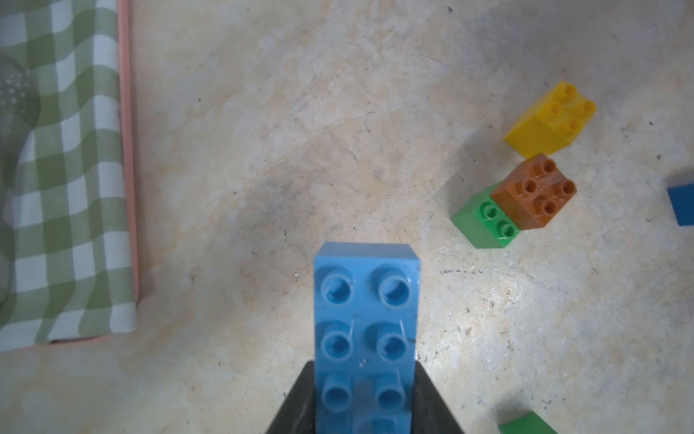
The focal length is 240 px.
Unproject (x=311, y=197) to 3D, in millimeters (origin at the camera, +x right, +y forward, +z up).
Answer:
(-34, 197, 23)

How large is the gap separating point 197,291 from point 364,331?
179 millimetres

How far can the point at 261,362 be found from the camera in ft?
0.617

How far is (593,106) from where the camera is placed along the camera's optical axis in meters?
0.161

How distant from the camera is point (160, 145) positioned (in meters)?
0.198

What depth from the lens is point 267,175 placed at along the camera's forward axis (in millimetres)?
197

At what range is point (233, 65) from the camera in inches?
7.99

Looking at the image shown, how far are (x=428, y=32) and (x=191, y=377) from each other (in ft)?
1.072

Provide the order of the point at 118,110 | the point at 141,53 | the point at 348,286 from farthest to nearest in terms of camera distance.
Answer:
the point at 141,53 > the point at 118,110 > the point at 348,286

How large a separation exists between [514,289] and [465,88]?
0.526 feet

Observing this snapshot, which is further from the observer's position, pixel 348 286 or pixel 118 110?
pixel 118 110

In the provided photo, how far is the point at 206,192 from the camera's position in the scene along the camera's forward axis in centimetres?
19.6

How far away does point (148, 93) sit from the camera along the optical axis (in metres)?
0.200

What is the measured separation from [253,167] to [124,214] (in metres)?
0.094

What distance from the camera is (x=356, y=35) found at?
0.206 m

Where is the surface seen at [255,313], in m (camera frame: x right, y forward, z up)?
(-0.077, 0.190, -0.064)

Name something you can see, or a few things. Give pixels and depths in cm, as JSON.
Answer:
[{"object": "orange-brown brick", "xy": [534, 190], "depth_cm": 13.9}, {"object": "light blue brick", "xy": [365, 301], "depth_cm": 6.6}]

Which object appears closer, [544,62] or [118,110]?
[118,110]
